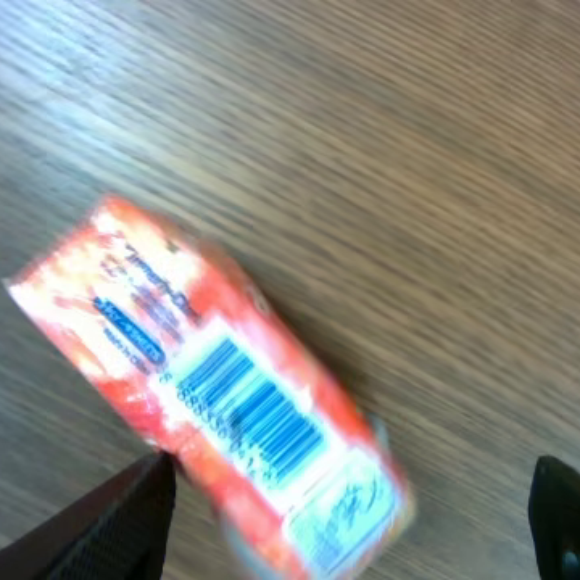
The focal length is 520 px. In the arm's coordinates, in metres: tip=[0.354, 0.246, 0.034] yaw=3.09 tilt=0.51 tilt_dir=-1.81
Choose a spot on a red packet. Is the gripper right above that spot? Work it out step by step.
Red packet: pixel (147, 305)
Going straight down, the gripper lands at: (350, 480)
Error right in the image ≈ -0.034 m
Error up in the image ≈ 0.030 m
Image right, in the arm's axes = (cos(yaw), sin(yaw)) = (cos(3.09), sin(3.09)) = (-0.999, 0.052)
Image up, in the arm's axes = (-sin(yaw), cos(yaw)) = (-0.052, -0.999)
Move = error right × image right + error up × image up = -0.034 × (-0.999, 0.052) + 0.030 × (-0.052, -0.999) = (0.032, -0.032) m
Goal = tip + move = (0.354, 0.246) + (0.032, -0.032) = (0.386, 0.214) m
Distance to move = √(0.032² + (-0.032)²) = 0.045 m
Lined up (within 0.02 m)? 0.045 ≥ 0.02, so no
